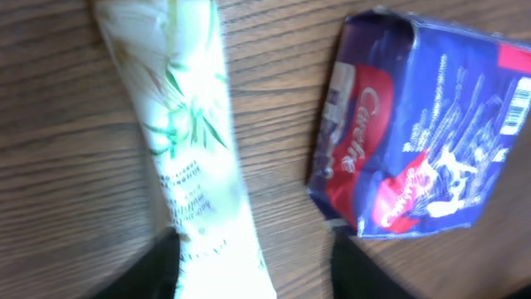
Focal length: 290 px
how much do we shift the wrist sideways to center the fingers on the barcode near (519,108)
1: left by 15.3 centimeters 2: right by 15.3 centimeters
2
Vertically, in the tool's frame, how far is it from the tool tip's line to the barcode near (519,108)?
up by 1.8 centimeters
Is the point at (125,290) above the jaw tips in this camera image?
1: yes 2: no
2
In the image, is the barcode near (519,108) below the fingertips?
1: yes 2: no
2
